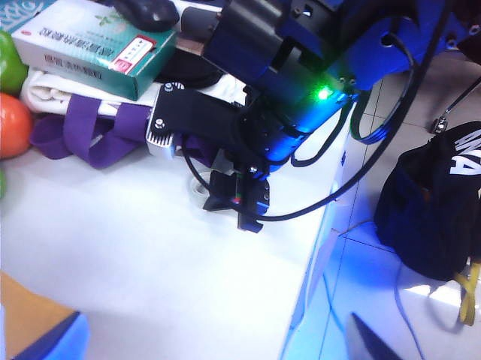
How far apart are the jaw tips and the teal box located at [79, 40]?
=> 39.3 cm
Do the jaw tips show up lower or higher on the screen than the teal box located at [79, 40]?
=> lower
